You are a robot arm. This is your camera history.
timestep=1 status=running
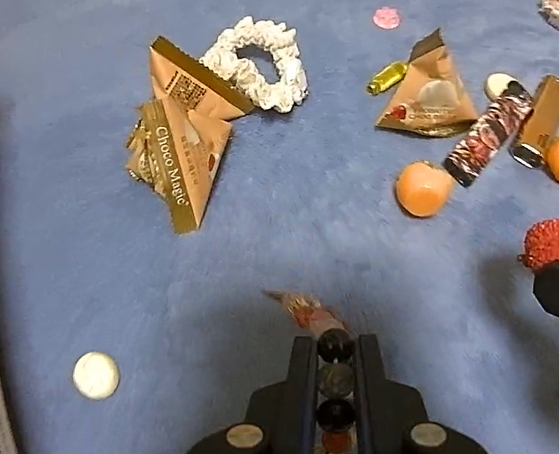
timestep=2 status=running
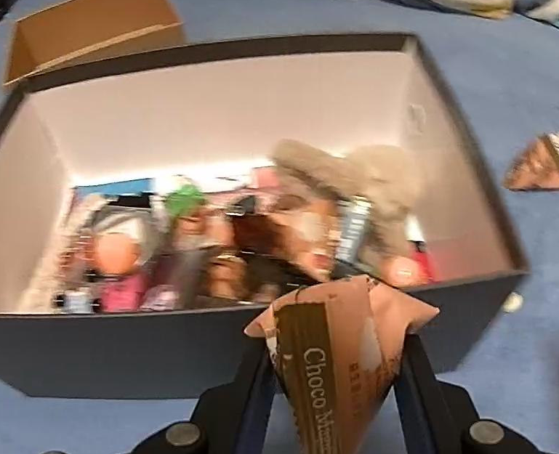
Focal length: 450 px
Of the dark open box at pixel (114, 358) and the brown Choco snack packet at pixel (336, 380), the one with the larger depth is the dark open box.
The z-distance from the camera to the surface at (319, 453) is 3.9 in.
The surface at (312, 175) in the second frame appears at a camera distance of 11.4 in.
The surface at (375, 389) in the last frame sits 3.9 in from the camera.
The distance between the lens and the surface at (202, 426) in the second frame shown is 3.3 in.
